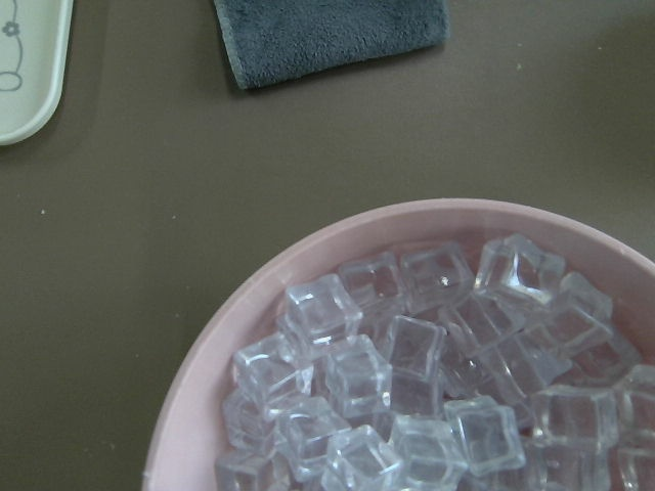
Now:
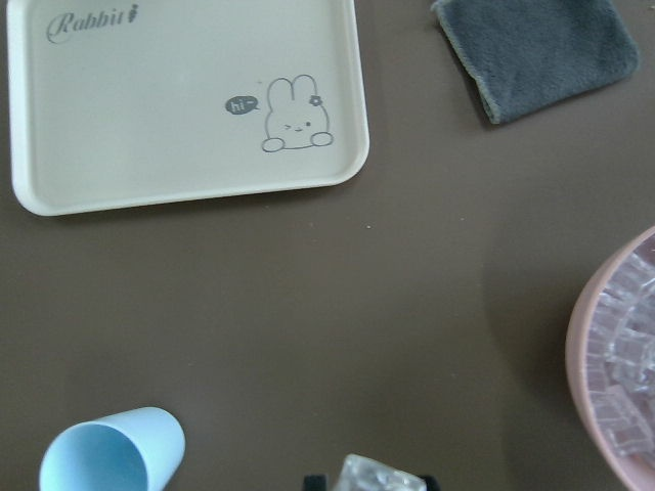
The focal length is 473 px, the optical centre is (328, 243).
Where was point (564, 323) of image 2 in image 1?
hidden
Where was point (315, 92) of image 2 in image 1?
[14, 18]
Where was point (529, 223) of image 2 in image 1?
[267, 234]
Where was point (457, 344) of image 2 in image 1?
[132, 400]
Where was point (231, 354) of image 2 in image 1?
out of view
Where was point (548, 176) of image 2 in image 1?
[304, 170]
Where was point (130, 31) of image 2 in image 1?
out of view
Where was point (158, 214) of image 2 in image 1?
out of view
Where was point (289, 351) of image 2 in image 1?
out of view
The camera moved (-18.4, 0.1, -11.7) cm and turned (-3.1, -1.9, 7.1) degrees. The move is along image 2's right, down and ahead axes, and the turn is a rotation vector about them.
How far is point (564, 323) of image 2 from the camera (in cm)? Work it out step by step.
In image 1: hidden, so can't triangulate
Depth ≈ 36.2 cm
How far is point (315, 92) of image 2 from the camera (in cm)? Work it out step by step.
In image 1: (14, 18)
Lens distortion: small
Without the rotation = (14, 18) rotated by (3.1, 1.9, -7.1) degrees = (2, 32)
Disparity in x = 2 - 315 = -313 px
Pixels from centre = 2 - 328 = -326 px
Depth = (focal length * move right - pixels from centre * move ahead) / disparity = (473 * (-18.4) - (-326) * (-11.7)) / (-313) = (-8703.2 - 3814.2) / (-313) = -12517.4 / (-313) = 40.0 cm
